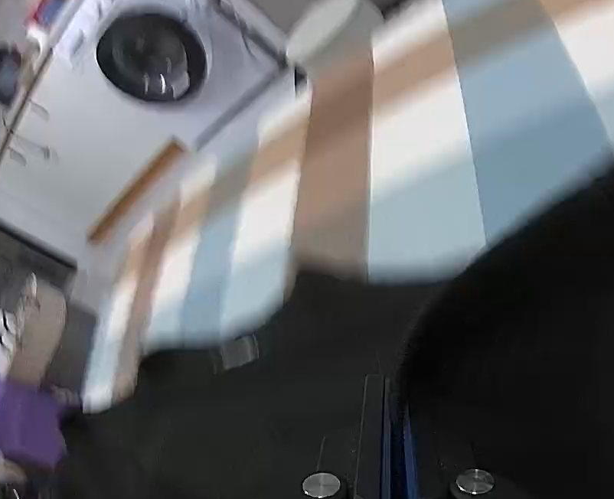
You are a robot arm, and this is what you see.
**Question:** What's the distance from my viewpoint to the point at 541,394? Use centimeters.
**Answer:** 12.9 centimeters

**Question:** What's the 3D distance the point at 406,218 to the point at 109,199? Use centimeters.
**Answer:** 298.1 centimeters

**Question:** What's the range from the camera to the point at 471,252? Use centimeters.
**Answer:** 18.4 centimeters

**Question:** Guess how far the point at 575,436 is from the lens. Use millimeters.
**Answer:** 116 millimeters

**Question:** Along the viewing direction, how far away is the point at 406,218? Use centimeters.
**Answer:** 22.3 centimeters

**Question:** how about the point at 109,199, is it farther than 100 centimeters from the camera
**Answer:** yes

